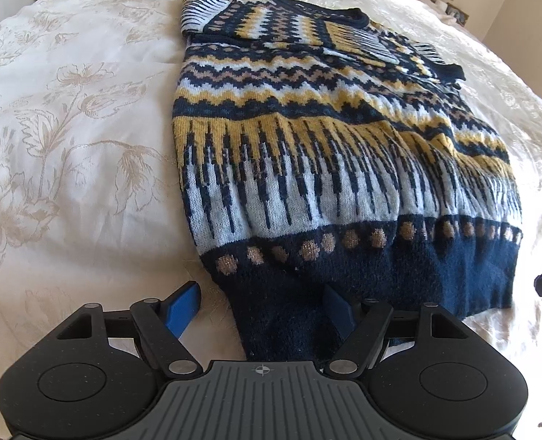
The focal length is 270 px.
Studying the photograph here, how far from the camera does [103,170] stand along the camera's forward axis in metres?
0.14

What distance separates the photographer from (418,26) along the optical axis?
499mm

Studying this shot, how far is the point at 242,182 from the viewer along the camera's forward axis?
5.94 inches

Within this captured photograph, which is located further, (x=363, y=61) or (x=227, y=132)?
(x=363, y=61)

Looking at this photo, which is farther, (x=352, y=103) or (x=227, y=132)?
(x=352, y=103)

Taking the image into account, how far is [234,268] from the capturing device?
14.3 cm

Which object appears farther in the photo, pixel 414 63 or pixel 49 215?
pixel 414 63

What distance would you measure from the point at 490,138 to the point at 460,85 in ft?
0.53

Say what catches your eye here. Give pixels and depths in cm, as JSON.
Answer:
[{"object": "bed", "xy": [65, 134], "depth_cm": 14.4}, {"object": "sweater", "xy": [338, 156], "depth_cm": 16.1}]

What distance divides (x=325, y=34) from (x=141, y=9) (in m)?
0.25

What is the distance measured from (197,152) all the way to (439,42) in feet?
2.14

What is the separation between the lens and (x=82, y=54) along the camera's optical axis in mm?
191

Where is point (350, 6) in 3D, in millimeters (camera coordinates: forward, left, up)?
(409, -160, 431)

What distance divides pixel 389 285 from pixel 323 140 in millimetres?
102

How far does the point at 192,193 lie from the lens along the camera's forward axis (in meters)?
0.14

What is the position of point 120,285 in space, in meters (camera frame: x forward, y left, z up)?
(0.138, 0.087, -0.037)

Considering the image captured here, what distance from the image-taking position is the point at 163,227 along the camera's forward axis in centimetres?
14.6

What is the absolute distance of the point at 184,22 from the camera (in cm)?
23.1
